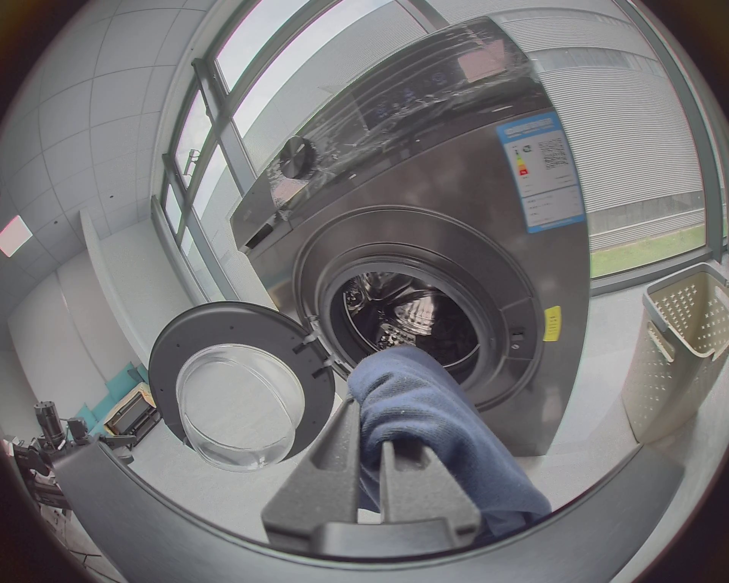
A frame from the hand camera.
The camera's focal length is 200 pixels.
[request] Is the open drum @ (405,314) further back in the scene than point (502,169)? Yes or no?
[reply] Yes
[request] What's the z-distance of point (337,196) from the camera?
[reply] 24.3 cm
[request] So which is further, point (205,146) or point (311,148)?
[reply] Point (205,146)
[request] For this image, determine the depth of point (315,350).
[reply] 42.6 cm
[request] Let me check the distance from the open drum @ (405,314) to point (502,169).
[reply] 53.3 cm
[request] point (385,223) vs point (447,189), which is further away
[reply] Point (385,223)
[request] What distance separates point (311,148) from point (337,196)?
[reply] 7.4 cm
